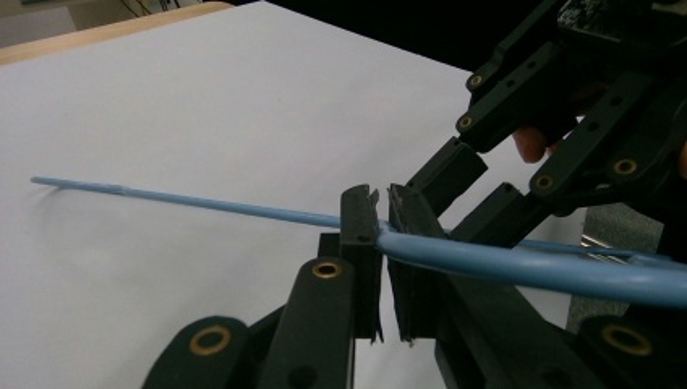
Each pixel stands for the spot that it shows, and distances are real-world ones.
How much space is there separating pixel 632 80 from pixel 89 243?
264 mm

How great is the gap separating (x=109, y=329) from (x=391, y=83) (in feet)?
1.089

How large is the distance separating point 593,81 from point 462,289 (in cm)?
12.9

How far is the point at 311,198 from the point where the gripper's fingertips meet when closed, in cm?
13.6

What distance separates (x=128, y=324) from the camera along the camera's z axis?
170 mm

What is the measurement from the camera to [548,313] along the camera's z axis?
7.74 inches

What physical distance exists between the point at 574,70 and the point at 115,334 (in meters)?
0.237

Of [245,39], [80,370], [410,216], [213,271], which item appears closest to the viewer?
[410,216]

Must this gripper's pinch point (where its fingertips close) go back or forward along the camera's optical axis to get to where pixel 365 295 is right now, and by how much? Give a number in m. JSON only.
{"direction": "back", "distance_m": 0.036}

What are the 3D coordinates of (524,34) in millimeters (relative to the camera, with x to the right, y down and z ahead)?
(80, -71, 156)

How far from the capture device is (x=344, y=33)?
48.1 cm

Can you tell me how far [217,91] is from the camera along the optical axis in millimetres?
335

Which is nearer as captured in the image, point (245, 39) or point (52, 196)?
point (52, 196)

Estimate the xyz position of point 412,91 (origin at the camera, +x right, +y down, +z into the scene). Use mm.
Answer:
(73, -111, 377)

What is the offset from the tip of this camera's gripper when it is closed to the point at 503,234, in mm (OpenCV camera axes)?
(44, 6, 4)

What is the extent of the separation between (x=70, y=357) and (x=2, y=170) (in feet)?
0.515

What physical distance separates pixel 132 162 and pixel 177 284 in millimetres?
114

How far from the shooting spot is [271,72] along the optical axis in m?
0.375

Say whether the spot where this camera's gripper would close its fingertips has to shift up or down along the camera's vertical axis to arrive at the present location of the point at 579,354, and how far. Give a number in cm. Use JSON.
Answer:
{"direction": "down", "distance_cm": 1.8}

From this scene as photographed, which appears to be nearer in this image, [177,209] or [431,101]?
[177,209]

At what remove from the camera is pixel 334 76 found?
38.3 centimetres

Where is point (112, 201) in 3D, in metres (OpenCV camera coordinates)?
(-0.149, 0.005, 0.225)

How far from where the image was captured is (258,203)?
0.777 feet

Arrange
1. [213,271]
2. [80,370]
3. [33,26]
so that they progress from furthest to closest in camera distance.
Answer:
[33,26]
[213,271]
[80,370]

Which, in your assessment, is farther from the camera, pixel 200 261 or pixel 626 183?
pixel 200 261

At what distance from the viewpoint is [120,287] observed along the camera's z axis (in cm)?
18.3

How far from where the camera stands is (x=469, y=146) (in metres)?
0.156
